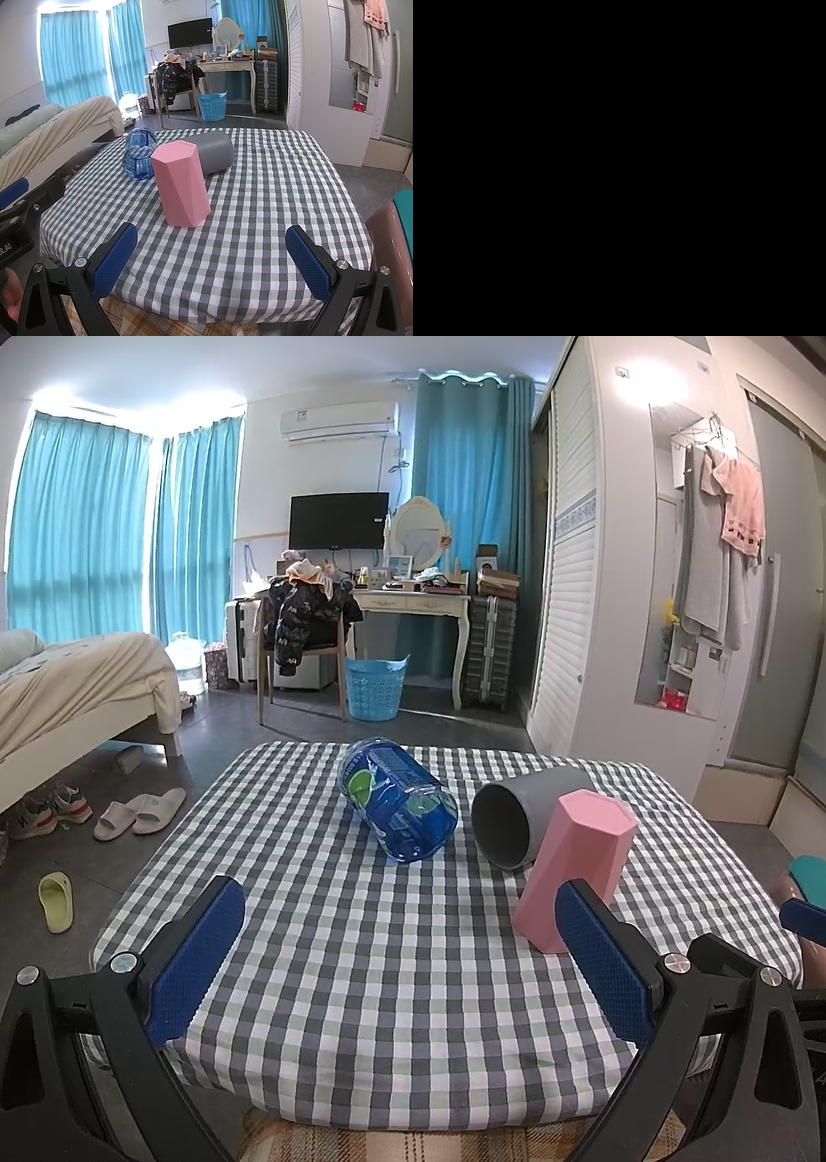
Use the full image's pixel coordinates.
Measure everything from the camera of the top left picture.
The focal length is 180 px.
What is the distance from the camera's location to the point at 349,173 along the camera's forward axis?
1011 millimetres

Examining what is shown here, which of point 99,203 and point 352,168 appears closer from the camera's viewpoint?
point 99,203

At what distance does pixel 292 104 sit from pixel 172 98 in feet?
3.82

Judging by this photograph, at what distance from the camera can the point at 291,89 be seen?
1485 mm

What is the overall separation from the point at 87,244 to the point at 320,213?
332 mm

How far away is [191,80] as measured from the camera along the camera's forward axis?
1.79 meters

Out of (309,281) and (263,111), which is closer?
(309,281)

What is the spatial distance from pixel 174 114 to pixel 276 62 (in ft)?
5.24

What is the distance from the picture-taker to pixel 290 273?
0.488 ft

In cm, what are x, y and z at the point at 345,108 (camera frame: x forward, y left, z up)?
(89.9, -92.8, 41.4)

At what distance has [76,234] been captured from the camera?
0.698ft

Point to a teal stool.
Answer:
(406, 220)

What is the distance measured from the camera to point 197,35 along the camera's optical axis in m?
2.16

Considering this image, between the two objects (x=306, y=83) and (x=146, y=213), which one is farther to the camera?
(x=306, y=83)

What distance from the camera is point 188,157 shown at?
0.602ft

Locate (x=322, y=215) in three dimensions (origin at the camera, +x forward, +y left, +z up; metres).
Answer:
(0.205, -0.160, -0.064)

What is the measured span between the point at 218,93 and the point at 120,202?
2664 millimetres

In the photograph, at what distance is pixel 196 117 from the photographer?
7.471 ft
